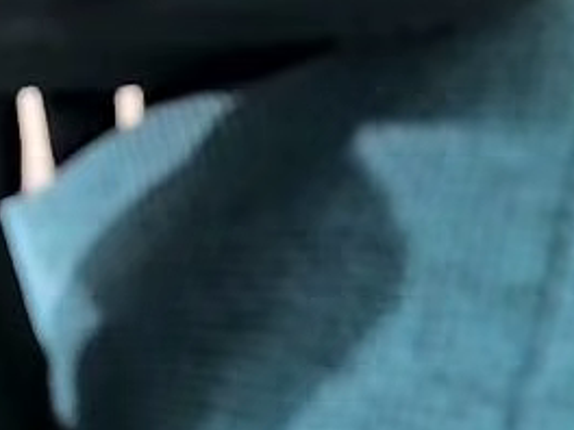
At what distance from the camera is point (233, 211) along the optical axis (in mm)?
88

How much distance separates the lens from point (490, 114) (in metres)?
0.089

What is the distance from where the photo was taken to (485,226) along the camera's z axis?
85mm

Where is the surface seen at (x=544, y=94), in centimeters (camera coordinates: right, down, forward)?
(3.1, -1.5, 8.8)

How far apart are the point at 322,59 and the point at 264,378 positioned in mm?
43

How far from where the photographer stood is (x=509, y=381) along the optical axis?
0.262 ft

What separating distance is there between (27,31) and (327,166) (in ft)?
0.147

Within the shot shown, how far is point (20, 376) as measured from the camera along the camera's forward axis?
0.228 feet

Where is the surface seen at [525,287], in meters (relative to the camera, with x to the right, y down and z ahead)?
(0.027, 0.009, 0.083)

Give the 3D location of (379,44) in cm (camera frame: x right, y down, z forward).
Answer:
(1.2, -2.3, 9.2)

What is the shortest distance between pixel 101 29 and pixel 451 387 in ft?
0.182

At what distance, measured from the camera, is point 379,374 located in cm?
8.1

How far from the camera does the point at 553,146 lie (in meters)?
0.086

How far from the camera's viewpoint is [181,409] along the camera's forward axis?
7.9 cm

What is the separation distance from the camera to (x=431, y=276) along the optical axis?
84 mm

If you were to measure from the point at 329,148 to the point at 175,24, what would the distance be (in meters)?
0.035
